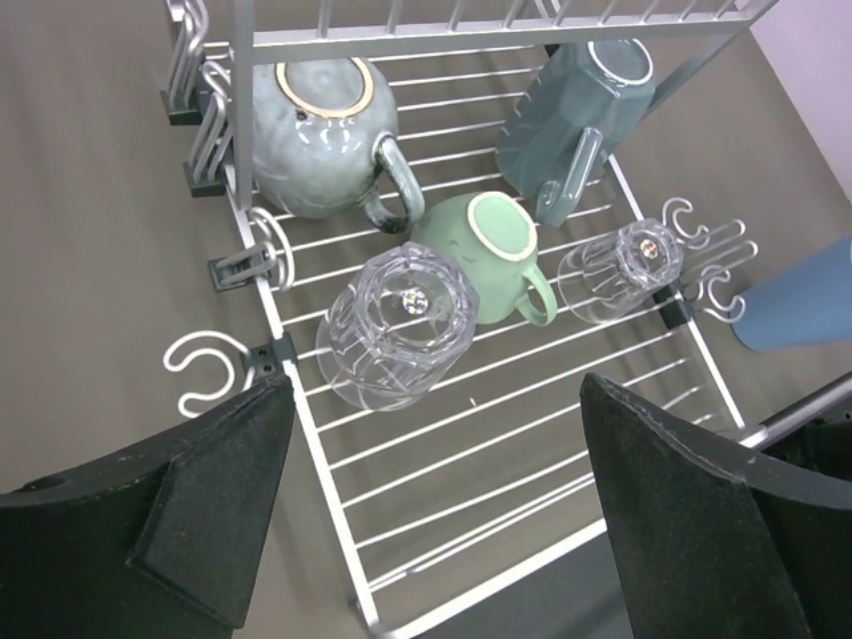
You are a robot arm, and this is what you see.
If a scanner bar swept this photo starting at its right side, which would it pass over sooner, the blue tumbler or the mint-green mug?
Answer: the blue tumbler
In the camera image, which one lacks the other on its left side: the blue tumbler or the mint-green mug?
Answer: the mint-green mug
